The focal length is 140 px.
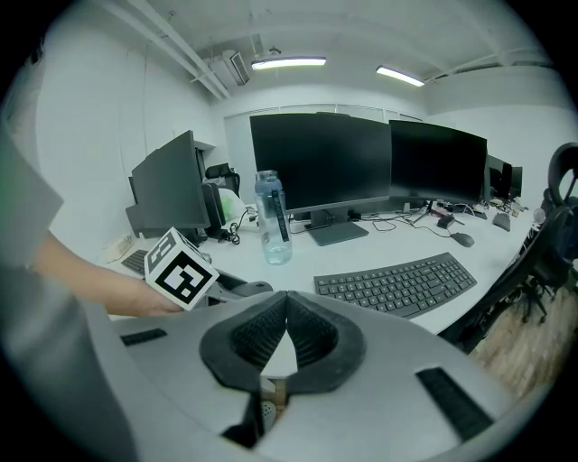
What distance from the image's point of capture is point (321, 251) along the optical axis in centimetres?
42.9

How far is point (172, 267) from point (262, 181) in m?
0.251

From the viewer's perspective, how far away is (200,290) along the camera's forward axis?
0.471ft

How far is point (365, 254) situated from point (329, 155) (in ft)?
1.097

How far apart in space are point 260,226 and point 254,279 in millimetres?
143

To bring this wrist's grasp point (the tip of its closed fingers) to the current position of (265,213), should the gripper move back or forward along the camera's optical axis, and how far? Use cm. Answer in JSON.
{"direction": "forward", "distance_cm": 23.0}

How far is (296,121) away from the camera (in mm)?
353

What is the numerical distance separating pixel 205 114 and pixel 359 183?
3.097 meters

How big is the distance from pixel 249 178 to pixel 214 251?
8.283 ft

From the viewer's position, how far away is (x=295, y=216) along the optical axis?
2.200 feet

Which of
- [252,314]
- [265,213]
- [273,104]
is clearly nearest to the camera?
[252,314]

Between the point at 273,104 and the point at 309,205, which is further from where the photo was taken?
the point at 273,104

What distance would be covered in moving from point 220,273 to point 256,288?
8.0 centimetres

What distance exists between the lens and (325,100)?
6.911 feet

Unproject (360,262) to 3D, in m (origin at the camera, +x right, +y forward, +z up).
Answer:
(0.202, 0.353, -0.103)

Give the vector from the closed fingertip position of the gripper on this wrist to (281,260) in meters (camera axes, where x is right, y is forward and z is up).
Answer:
(-0.015, 0.274, -0.045)

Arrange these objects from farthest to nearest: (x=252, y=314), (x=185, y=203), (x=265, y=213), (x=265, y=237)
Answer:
(x=185, y=203) → (x=265, y=237) → (x=265, y=213) → (x=252, y=314)

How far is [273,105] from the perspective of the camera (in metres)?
2.163

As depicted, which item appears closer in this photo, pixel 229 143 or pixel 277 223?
pixel 277 223

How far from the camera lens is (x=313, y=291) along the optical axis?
11.18 inches

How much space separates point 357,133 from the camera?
397 mm

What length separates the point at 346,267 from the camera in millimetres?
342

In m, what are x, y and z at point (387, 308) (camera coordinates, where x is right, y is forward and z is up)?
(0.180, 0.195, -0.151)

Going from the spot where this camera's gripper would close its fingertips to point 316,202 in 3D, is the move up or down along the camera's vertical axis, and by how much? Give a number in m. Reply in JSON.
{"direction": "up", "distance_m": 0.134}

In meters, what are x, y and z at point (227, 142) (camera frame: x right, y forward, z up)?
(-1.279, 2.419, 1.730)

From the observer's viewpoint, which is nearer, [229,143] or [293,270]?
[293,270]

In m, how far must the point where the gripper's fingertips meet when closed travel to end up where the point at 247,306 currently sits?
0.034
